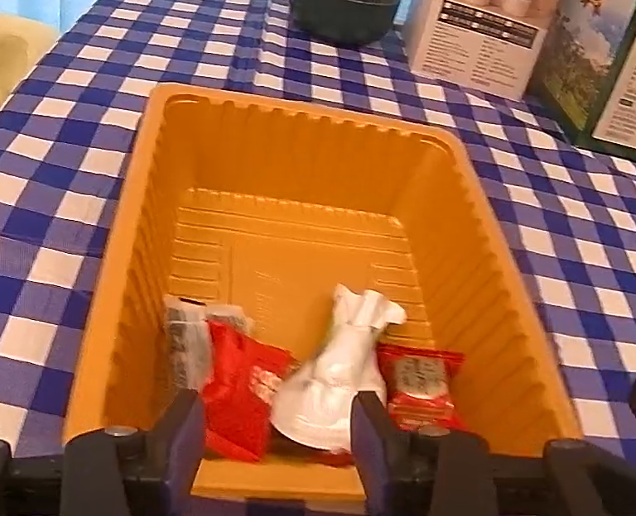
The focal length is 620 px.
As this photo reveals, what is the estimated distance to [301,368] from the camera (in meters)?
0.296

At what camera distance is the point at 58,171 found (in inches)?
15.50

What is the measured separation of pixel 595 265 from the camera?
46.6 centimetres

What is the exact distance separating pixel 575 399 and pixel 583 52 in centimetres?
41.1

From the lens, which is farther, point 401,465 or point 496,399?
point 496,399

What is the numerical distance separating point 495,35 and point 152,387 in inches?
20.69

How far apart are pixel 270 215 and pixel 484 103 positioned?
330mm

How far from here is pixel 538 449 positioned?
0.262 meters

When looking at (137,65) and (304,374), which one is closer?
(304,374)

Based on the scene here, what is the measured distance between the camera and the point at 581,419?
347 mm

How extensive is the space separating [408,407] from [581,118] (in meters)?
0.451

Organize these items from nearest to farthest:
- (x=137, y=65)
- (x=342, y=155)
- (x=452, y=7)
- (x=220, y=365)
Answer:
1. (x=220, y=365)
2. (x=342, y=155)
3. (x=137, y=65)
4. (x=452, y=7)

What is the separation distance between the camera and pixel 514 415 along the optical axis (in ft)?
0.937

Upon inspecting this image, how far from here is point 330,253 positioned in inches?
15.87

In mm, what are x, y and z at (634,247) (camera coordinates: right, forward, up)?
(283, 501, 9)

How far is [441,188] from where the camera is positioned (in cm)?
41.0

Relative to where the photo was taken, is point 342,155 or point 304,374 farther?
point 342,155

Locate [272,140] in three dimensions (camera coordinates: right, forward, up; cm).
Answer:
(-3.0, 40.6, 7.8)

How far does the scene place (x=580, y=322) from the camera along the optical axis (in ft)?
1.354

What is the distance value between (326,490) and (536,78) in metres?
0.623

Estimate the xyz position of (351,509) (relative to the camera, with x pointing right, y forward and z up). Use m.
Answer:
(0.017, 0.275, -0.119)

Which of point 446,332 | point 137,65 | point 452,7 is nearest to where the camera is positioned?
point 446,332

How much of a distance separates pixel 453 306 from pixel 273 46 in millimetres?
380
